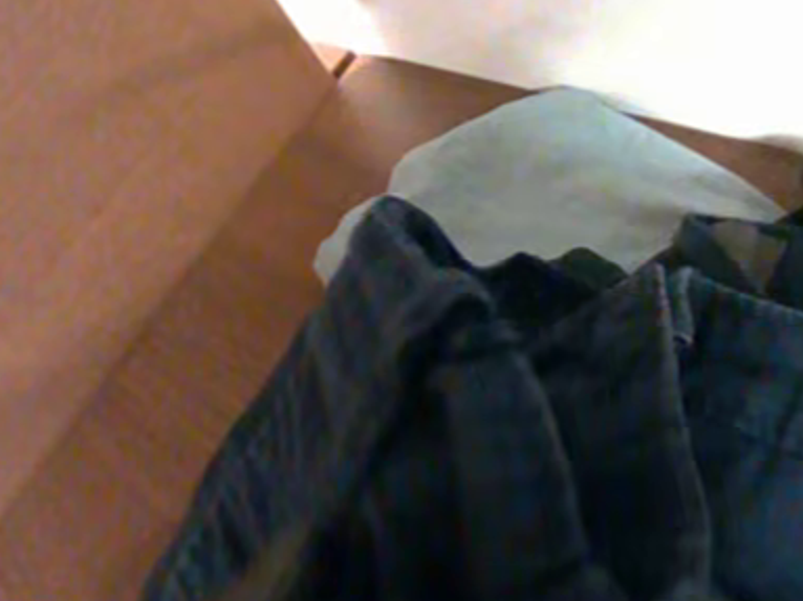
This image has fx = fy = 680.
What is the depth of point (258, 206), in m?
0.407
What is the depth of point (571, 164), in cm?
32.0
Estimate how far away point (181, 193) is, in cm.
38.2
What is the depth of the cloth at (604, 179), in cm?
33.7
